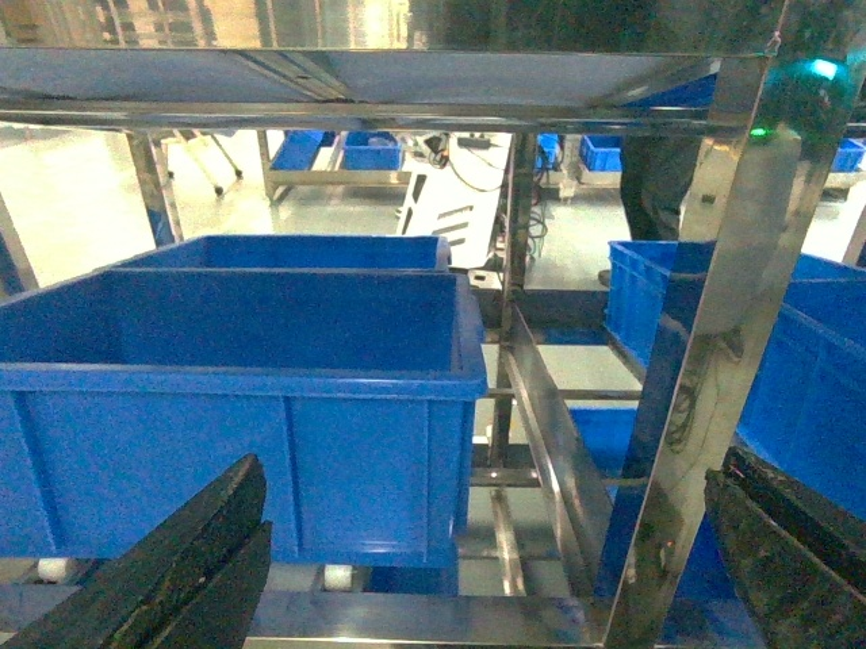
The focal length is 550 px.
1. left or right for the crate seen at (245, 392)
Left
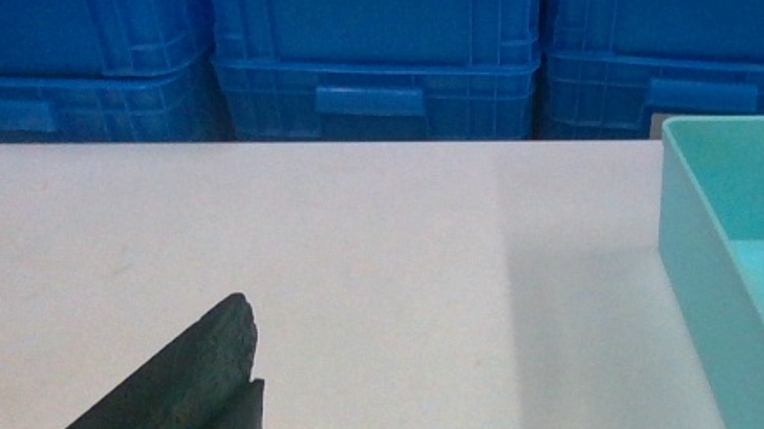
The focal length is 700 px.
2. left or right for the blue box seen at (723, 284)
Right
